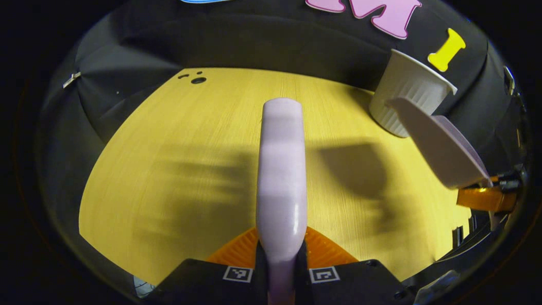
Query: Give me the range from the camera to pixel (389, 53). Give it in millimeters.
Result: 340 mm
Query: i need the depth for pixel (250, 265)
Give it in millimeters.
Result: 73 mm
Query: Pick the farther one: pixel (370, 65) or pixel (284, 272).
Result: pixel (370, 65)
Query: Report the depth value at pixel (265, 167). Give it in millimeters.
Result: 115 mm
Query: I'm wondering how far pixel (389, 53) is from pixel (265, 167). Give it in millimeters.
Result: 594 mm
